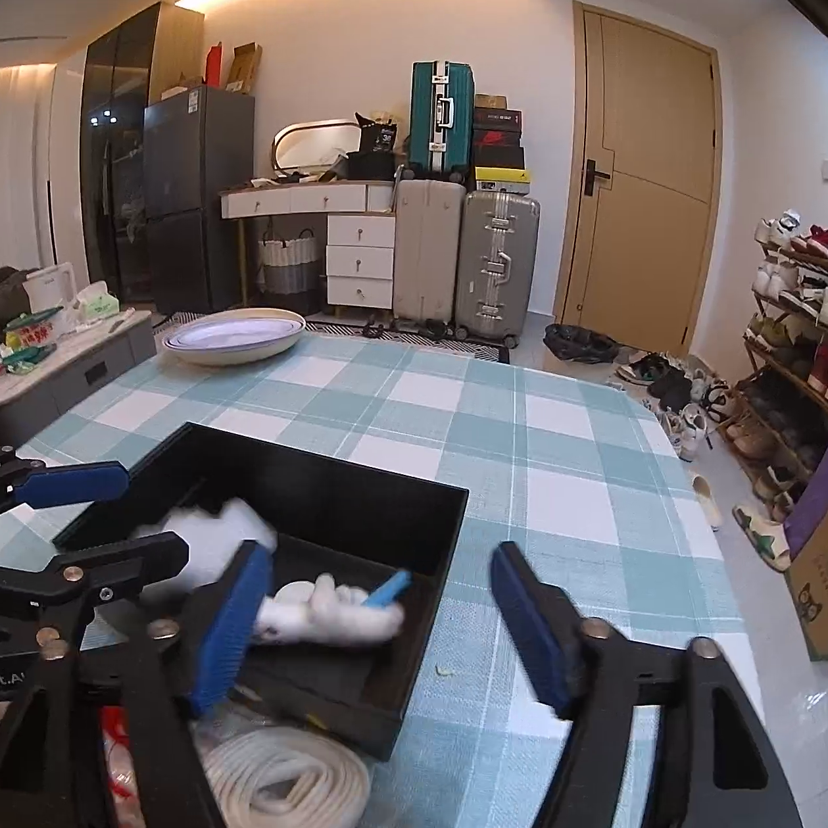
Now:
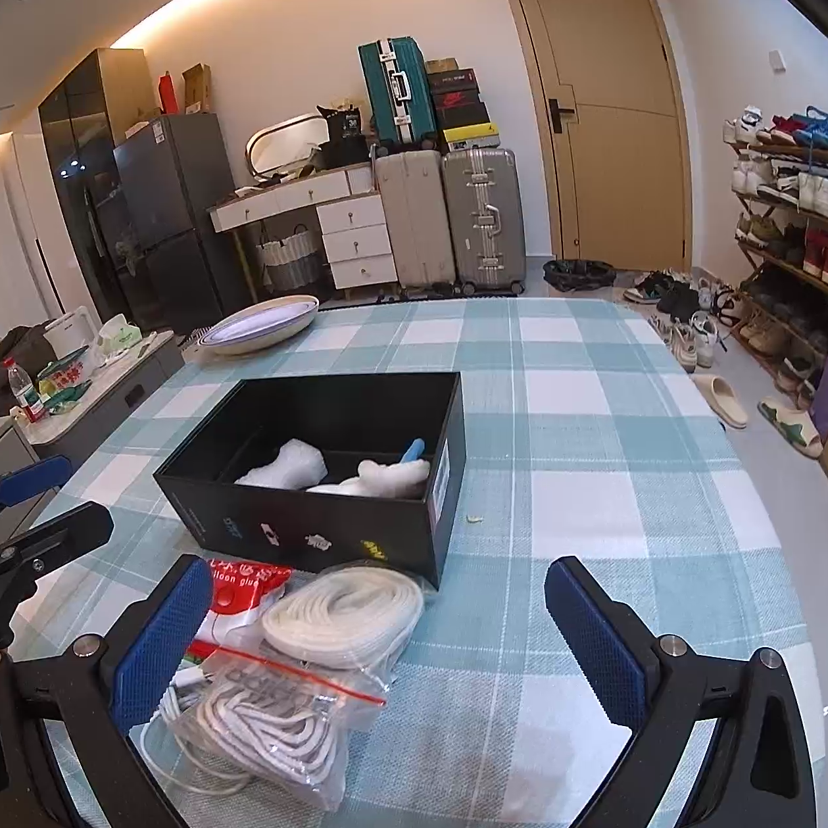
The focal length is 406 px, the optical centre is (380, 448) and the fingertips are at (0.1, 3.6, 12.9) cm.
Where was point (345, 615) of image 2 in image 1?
[271, 817]
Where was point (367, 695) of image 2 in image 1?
out of view
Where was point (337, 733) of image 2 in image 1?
out of view
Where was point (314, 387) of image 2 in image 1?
[276, 453]
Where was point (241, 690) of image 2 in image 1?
out of view
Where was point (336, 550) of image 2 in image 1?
[271, 705]
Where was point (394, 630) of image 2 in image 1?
out of view
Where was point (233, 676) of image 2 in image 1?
out of view
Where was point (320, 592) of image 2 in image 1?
[245, 766]
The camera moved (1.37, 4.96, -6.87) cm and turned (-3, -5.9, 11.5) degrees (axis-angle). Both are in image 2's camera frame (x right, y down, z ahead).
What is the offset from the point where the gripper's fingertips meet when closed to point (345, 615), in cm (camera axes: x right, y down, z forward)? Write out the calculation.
Match in image 1: (271, 817)
Lens distortion: too large to triangulate
Depth ≈ 16.4 cm
Right of the camera ≈ -1.5 cm
Down from the camera ≈ 7.2 cm
Offset = (right, down, depth) - fingertips = (-1.5, 7.2, 16.4) - (0.1, 3.6, 12.9) = (-1.6, 3.6, 3.5) cm
Between the fingers? no
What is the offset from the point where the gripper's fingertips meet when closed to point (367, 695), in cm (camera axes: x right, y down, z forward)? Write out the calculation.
Match in image 1: out of view, so can't triangulate
Depth ≈ 12.6 cm
Right of the camera ≈ -0.4 cm
Down from the camera ≈ 8.9 cm
Offset = (right, down, depth) - fingertips = (-0.4, 8.9, 12.6) - (0.1, 3.6, 12.9) = (-0.5, 5.3, -0.3) cm
Between the fingers? no
